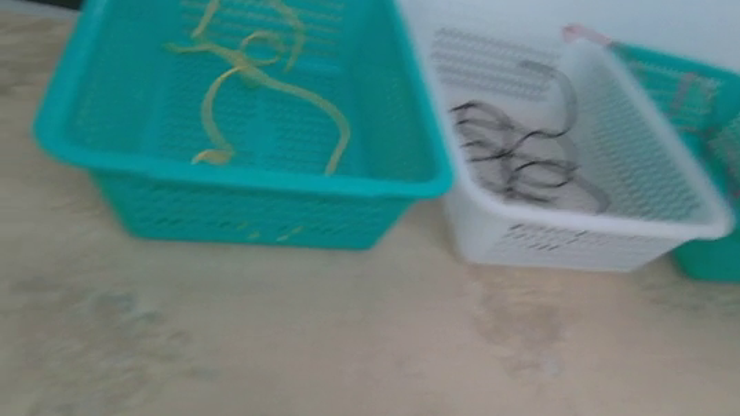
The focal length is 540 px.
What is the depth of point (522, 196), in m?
0.57
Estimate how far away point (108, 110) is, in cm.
39.0
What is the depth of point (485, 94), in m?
0.68
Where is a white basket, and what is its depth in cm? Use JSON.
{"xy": [666, 204], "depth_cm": 53.0}
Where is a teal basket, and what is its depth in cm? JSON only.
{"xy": [117, 117], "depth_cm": 40.8}
